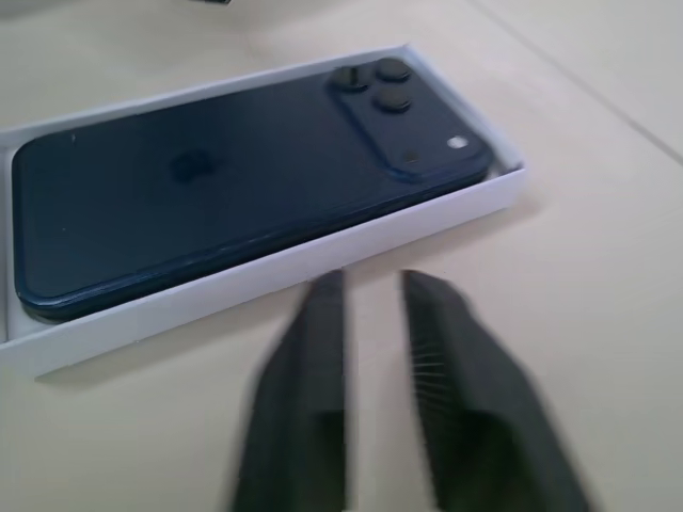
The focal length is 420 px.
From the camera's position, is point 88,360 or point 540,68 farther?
point 540,68

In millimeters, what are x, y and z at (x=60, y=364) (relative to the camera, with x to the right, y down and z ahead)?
(-81, 32, 122)

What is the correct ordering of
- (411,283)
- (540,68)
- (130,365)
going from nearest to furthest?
(411,283) < (130,365) < (540,68)

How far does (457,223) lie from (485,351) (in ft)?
0.326

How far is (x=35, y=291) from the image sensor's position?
0.116 m

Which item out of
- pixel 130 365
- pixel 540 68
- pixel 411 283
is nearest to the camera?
pixel 411 283

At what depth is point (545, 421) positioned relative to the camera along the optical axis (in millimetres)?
62

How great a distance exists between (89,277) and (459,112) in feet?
0.495

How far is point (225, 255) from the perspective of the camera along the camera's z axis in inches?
4.96

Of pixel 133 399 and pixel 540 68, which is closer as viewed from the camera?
pixel 133 399

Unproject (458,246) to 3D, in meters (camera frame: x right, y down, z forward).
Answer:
(0.046, -0.003, 0.157)

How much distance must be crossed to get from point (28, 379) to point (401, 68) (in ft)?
0.586

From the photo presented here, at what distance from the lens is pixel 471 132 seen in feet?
0.542

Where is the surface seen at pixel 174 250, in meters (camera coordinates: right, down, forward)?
(-0.048, -0.002, 0.125)

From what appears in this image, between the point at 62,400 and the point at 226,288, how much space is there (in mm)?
56

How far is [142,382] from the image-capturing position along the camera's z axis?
122mm

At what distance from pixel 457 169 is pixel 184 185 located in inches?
3.78

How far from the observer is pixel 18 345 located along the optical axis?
0.360 ft

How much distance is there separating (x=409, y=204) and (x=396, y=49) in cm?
9.7

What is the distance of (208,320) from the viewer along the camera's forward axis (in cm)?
13.3

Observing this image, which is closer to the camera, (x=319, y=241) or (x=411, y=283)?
(x=411, y=283)

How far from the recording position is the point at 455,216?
0.514 feet

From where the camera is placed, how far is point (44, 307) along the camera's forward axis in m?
0.114
